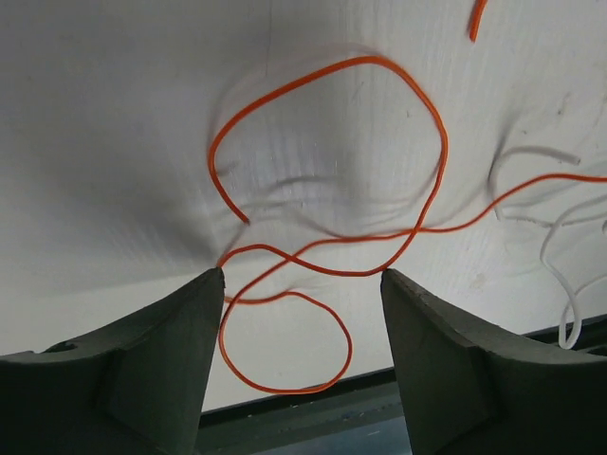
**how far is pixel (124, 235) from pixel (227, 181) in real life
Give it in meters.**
approx. 0.043 m

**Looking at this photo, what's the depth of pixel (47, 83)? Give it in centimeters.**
approx. 8.8 cm

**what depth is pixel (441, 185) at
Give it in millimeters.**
approx. 146 mm

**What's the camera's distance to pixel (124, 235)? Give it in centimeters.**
approx. 13.1 cm

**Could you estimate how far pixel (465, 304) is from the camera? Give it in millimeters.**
approx. 241 mm

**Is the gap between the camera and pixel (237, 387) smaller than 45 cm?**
yes

